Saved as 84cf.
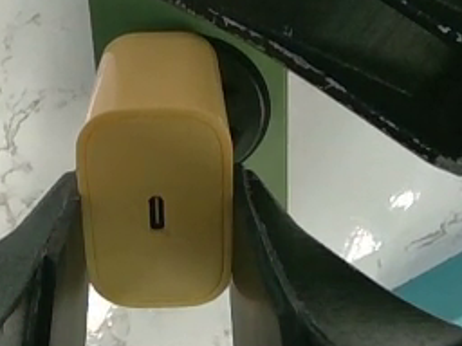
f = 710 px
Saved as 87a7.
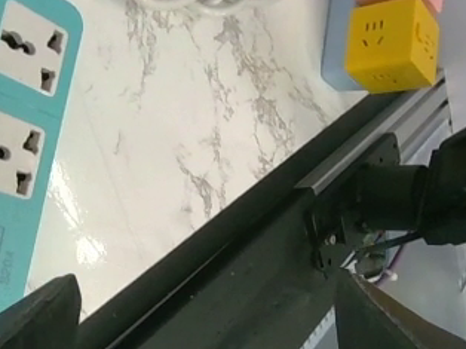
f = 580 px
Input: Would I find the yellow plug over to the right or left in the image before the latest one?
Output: Left.
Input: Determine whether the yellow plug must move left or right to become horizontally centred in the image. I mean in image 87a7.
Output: Left.
